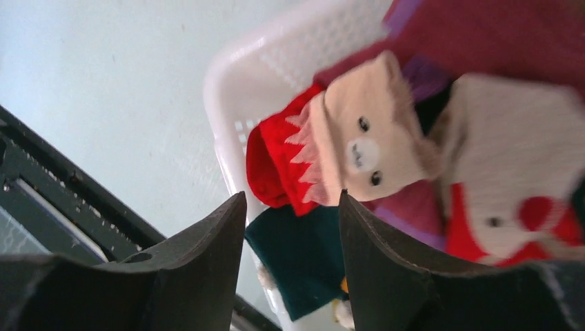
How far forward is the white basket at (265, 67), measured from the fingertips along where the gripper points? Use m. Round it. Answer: I'd say 0.13 m.
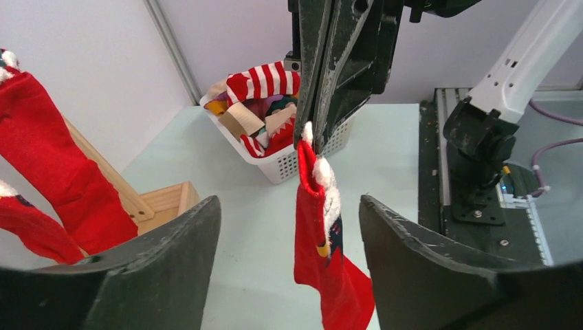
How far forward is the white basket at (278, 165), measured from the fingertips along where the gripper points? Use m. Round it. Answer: I'd say 0.27 m.
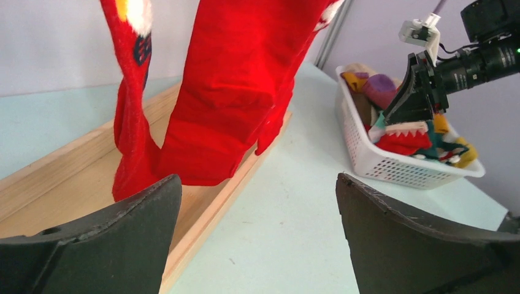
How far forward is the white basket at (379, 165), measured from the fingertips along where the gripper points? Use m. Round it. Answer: I'd say 0.22 m.
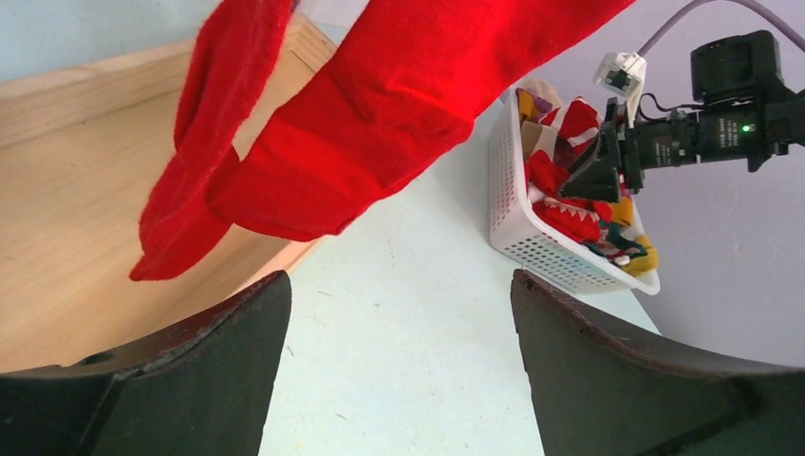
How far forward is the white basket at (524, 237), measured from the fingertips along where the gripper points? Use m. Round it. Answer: I'd say 0.24 m.
